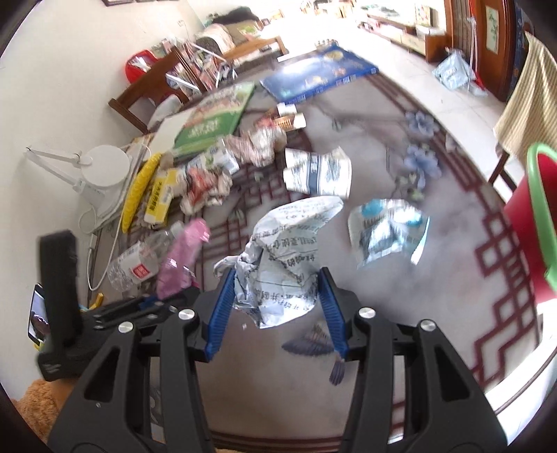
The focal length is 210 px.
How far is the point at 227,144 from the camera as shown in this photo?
1.005 feet

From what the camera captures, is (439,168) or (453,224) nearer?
(453,224)

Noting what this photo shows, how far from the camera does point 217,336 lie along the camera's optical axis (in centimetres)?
7.6

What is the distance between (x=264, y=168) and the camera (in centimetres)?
33.6

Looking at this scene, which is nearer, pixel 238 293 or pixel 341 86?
pixel 238 293

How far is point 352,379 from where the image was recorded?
0.536 ft

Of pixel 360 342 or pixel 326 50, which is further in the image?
pixel 326 50

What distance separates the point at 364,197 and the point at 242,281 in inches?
7.94

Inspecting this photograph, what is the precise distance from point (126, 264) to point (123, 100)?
809 mm

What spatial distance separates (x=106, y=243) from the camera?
44.2 cm

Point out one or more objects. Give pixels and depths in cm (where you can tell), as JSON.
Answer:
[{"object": "clear plastic bottle", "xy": [139, 261]}, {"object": "yellow box", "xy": [160, 195], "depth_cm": 36.8}, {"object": "crumpled printed paper", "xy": [289, 251], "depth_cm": 10.6}, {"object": "round table", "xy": [400, 314], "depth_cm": 17.8}, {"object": "blue-white wrapper", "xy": [386, 230], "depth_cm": 19.8}, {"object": "blue book", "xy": [317, 77], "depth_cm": 41.0}]

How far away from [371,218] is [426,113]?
0.25 meters

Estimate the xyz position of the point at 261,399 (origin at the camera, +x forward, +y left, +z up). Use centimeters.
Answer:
(18.0, 1.7, -20.8)

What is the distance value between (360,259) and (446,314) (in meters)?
0.12

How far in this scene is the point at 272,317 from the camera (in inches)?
4.32

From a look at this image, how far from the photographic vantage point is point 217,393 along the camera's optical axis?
197 millimetres

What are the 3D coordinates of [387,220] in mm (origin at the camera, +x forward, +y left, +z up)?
(194, -110, -1)

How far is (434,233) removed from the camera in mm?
198
